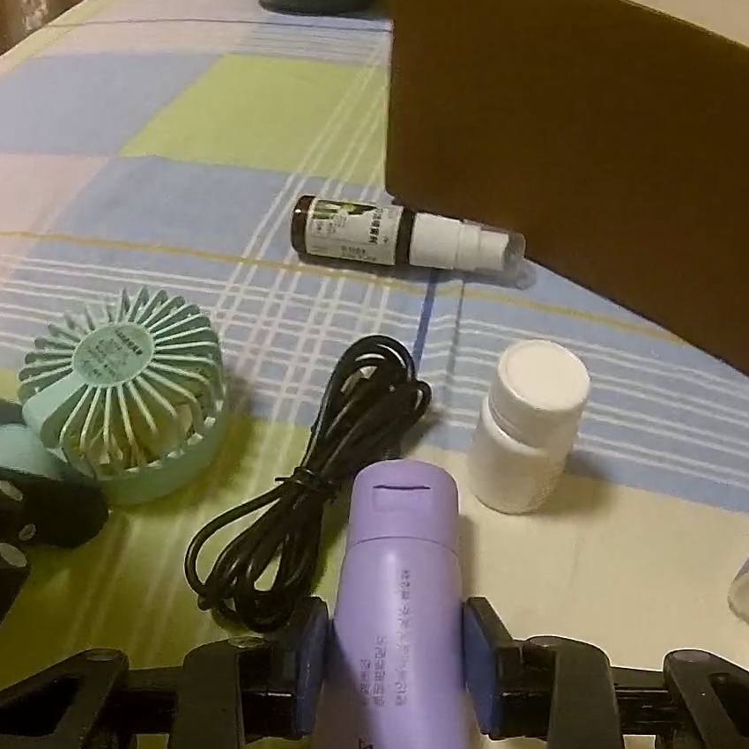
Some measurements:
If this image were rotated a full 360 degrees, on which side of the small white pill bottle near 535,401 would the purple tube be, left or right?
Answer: left
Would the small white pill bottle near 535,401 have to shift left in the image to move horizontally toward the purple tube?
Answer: yes
